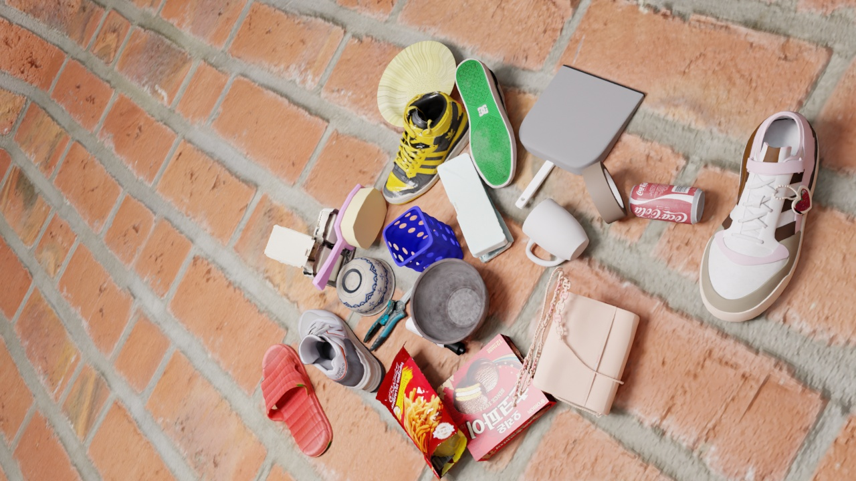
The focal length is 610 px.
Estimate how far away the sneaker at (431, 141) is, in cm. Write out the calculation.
Opposite edges: (437, 92), (406, 202)
True size across the line of sight ≈ 21.4 cm
Size in the image = √((437 − 406)² + (202 − 92)²) = 114 px
Distance = focal length × true size ÷ size in the image = 610 × 21.4 ÷ 114 = 114.5 cm
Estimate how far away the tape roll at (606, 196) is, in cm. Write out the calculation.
Opposite edges: (590, 165), (617, 220)
True size across the line of sight ≈ 9.4 cm
Size in the image = √((617 − 590)² + (220 − 165)²) = 61 px
Distance = focal length × true size ÷ size in the image = 610 × 9.4 ÷ 61 = 94.0 cm
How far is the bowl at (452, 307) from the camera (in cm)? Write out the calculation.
Opposite edges: (446, 258), (446, 345)
True size across the line of sight ≈ 14.8 cm
Size in the image = 345 − 258 = 87 px
Distance = focal length × true size ÷ size in the image = 610 × 14.8 ÷ 87 = 103.8 cm
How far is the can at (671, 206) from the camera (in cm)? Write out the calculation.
Opposite edges: (629, 199), (704, 207)
True size across the line of sight ≈ 11.2 cm
Size in the image = √((704 − 629)² + (207 − 199)²) = 75 px
Distance = focal length × true size ÷ size in the image = 610 × 11.2 ÷ 75 = 91.1 cm
